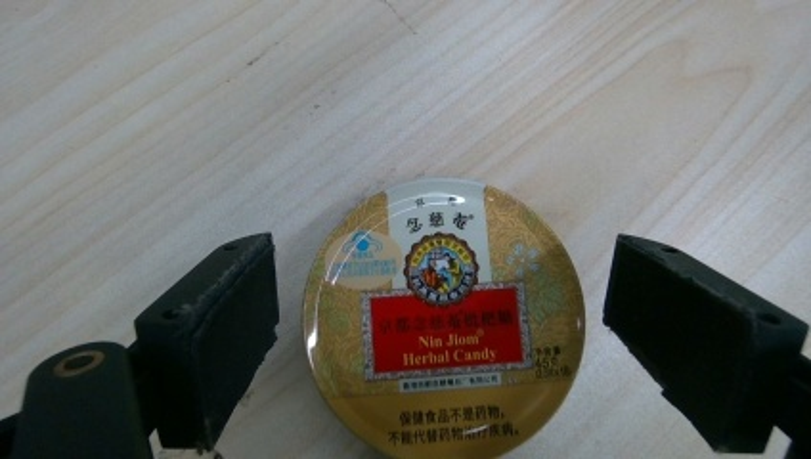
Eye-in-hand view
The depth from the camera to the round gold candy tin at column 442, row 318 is 10.1 cm.
